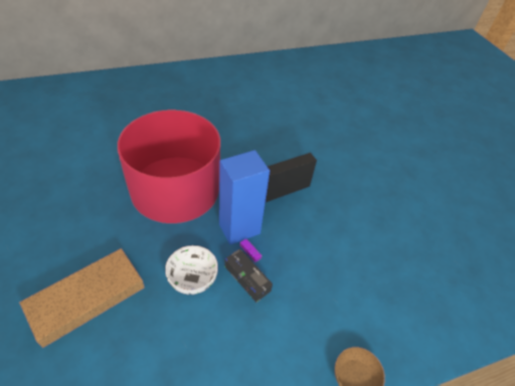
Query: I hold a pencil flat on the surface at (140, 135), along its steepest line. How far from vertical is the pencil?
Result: 0 deg.
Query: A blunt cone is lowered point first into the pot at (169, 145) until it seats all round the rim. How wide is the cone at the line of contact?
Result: 20 cm.
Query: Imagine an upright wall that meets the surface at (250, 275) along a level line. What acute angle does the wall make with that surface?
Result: 90 deg.
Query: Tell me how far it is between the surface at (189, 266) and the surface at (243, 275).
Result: 12 cm.
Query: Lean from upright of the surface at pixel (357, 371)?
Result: 90 deg.
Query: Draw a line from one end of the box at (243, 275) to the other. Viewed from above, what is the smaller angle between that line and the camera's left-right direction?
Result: 50 deg.
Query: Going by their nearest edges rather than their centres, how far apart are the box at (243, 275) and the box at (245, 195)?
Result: 3 cm.
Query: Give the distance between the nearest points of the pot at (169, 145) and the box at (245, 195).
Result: 4 cm.
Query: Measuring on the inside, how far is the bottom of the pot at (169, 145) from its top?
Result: 14 cm.
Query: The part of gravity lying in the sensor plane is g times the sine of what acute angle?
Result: 41 deg.
